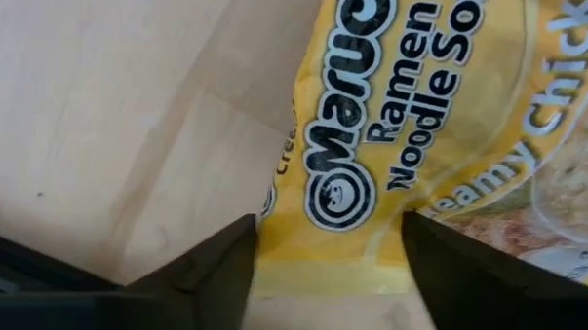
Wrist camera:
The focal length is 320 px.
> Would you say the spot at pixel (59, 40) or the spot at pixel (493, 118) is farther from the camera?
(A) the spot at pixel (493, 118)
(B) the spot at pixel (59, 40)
(B) the spot at pixel (59, 40)
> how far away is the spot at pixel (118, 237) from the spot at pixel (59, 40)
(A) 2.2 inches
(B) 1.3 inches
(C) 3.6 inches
(C) 3.6 inches
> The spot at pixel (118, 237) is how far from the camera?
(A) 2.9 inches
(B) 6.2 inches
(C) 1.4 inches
(B) 6.2 inches
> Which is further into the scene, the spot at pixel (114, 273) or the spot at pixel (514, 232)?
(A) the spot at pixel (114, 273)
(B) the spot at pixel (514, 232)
(A) the spot at pixel (114, 273)
